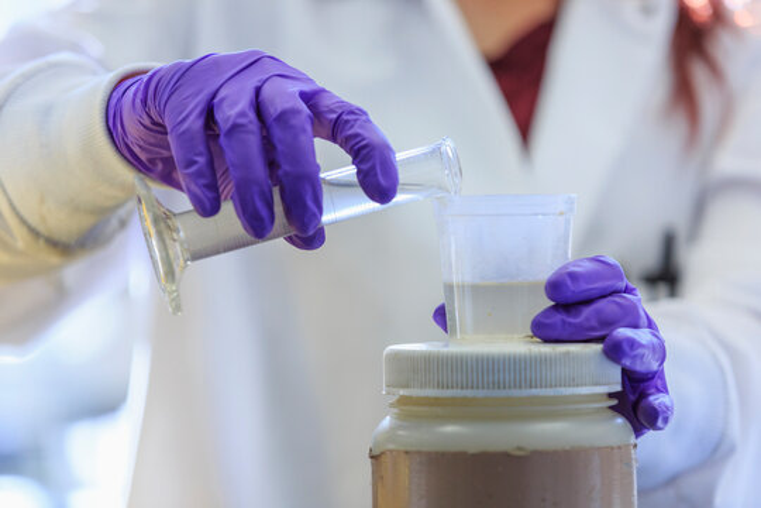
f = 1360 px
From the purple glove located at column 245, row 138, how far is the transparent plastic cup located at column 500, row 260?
About 149 millimeters.

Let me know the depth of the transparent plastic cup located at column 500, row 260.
About 721 millimeters.

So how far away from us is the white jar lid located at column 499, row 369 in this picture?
About 646 millimeters.

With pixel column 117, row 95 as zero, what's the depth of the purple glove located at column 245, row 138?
About -136 millimeters.

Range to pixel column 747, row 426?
About 989 millimeters.

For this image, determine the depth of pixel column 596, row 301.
About 727 millimeters.

